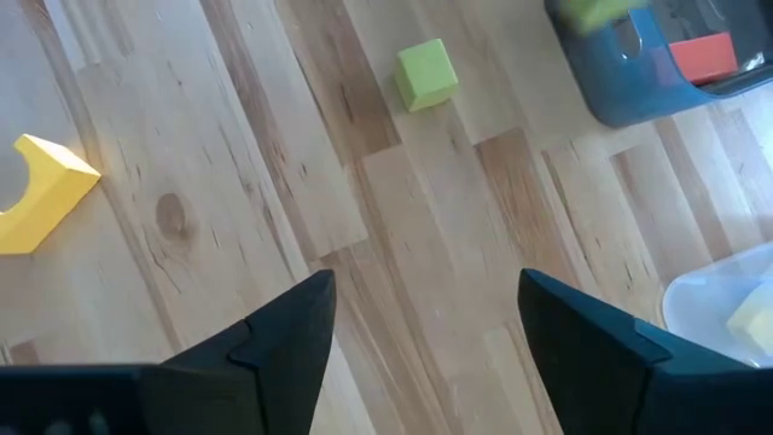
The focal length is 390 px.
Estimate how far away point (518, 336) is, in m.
0.263
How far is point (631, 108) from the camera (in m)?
0.251
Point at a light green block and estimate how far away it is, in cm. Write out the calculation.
Position in the image: (425, 76)
Edge pixels: (415, 46), (435, 104)
Size in pixels = √((435 − 415)² + (104 − 46)²) = 61 px
Physical size ≈ 3.8 cm
Distance = focal length × physical size / size in pixels = 390 × 3.8 / 61 = 24.3 cm
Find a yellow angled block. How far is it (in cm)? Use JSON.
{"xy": [63, 179], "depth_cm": 21.2}
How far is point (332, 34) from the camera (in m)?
0.263
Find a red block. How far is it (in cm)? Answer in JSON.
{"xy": [704, 54], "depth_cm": 27.8}
